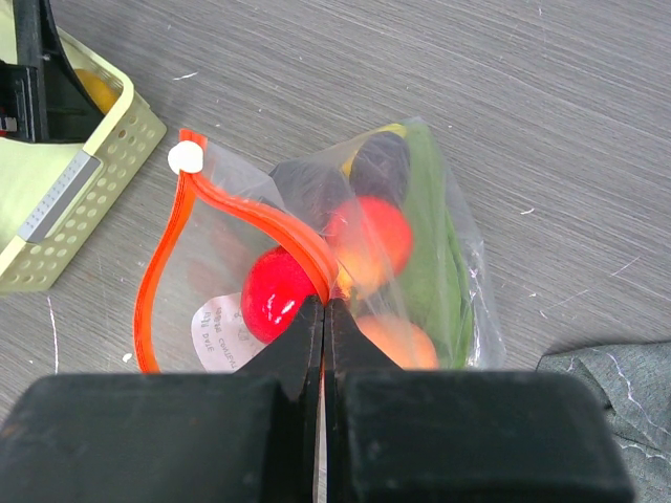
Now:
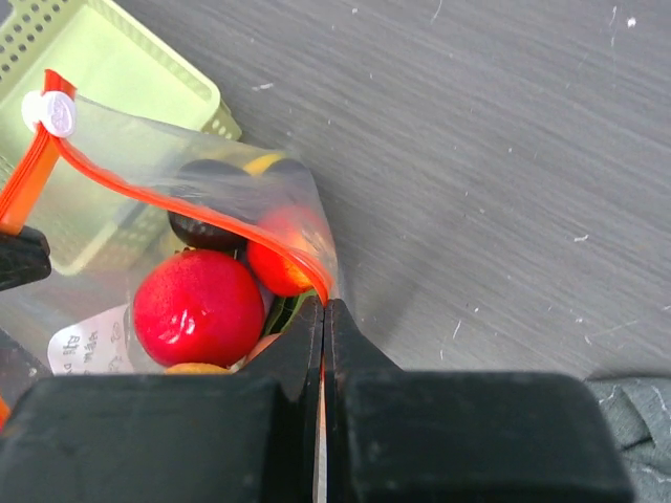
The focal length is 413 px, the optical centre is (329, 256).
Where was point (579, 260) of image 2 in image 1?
[527, 234]
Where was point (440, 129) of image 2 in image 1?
[377, 110]
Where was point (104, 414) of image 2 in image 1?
on the gripper
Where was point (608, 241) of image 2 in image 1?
[554, 212]
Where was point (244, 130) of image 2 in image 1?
[169, 125]
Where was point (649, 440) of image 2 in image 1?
[609, 408]
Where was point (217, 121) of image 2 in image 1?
[135, 117]
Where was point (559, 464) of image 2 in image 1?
on the gripper
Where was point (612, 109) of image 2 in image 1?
[546, 79]
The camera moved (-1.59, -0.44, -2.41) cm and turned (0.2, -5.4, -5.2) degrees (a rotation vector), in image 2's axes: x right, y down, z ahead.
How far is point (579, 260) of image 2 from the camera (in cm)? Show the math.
Same point in image 1: (527, 234)
Lens distortion: small
With the camera's turn undone = (527, 234) rotated by (-0.2, 5.4, 5.2) degrees = (578, 255)
Shift in y = 255 - 260 = -5 px, too small to triangulate
Depth by eye ≈ 36.2 cm
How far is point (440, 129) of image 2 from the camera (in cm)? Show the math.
Same point in image 1: (377, 110)
Lens distortion: small
With the camera's turn undone = (377, 110) rotated by (-0.2, 5.4, 5.2) degrees = (430, 116)
Shift in y = 116 - 129 = -13 px
Pixels from centre = 116 - 256 = -140 px
Depth = (focal length * move down - pixels from centre * move ahead) / shift = (413 * (-0.44) - (-140) * (-2.41)) / (-13) = (-181.72 - 337.4) / (-13) = -519.12 / (-13) = 39.9 cm
